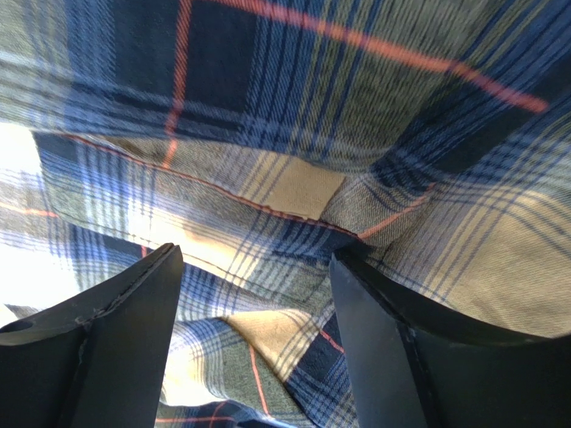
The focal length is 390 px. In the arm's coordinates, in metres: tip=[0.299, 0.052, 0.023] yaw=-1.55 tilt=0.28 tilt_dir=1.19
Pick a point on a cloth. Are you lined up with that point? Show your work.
Cloth: at (266, 127)
Where the gripper would land: (256, 252)
Offset right in the picture ≈ 0.003 m
Offset up in the picture ≈ 0.054 m
Picture right, in the arm's axes = (cos(yaw), sin(yaw)) = (cos(-1.55), sin(-1.55)) = (0.021, -1.000)
Picture up, in the arm's axes = (-sin(yaw), cos(yaw)) = (1.000, 0.021)
Move = offset right · picture right + offset up · picture up = 0.003 · (0.021, -1.000) + 0.054 · (1.000, 0.021) = (0.054, -0.002) m
Goal = tip + move = (0.299, 0.052) + (0.054, -0.002) = (0.353, 0.050) m
Distance to move = √(0.054² + (-0.002)²) = 0.054 m
Lined up (within 0.02 m)? 0.054 ≥ 0.02, so no
